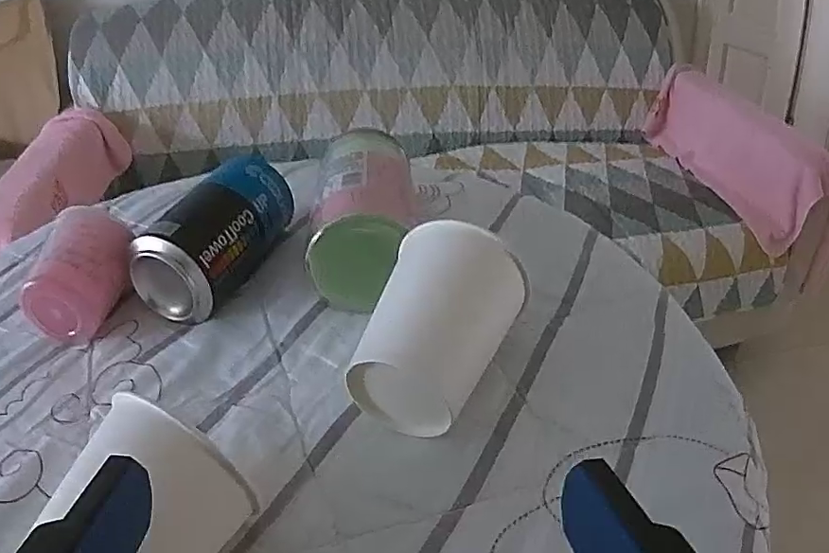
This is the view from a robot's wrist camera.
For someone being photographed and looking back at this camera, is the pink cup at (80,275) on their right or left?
Right
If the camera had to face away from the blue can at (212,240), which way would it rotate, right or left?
Right
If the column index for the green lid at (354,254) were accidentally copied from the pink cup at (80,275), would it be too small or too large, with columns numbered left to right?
Too small
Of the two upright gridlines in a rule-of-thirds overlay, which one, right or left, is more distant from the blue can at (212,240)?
Right
